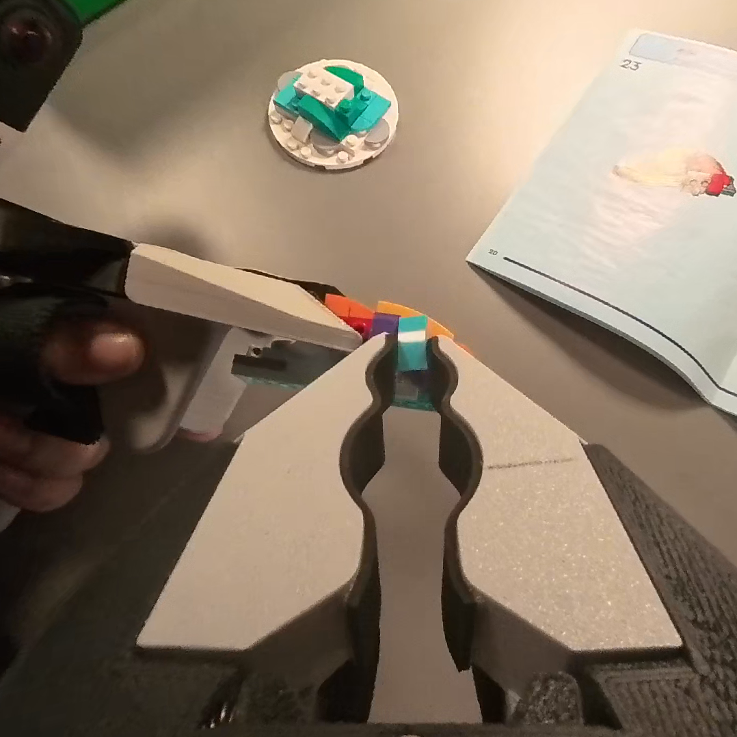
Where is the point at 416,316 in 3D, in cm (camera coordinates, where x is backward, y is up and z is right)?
(-16.5, 1.5, 1.5)

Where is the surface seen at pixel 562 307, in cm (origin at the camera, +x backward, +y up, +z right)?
(-23.4, 2.6, 8.6)

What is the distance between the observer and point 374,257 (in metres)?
0.257

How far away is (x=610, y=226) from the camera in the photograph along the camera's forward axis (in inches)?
9.62

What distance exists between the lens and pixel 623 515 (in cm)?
7.8

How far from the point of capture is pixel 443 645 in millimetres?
200

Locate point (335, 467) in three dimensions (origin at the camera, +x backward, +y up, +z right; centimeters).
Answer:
(-9.1, -1.7, -0.5)

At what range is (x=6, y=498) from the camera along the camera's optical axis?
19.0cm

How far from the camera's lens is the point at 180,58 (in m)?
0.302

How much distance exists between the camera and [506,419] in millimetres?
100

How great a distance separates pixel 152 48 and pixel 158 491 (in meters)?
0.231

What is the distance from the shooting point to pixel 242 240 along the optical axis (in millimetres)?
264

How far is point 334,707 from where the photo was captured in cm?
19.5
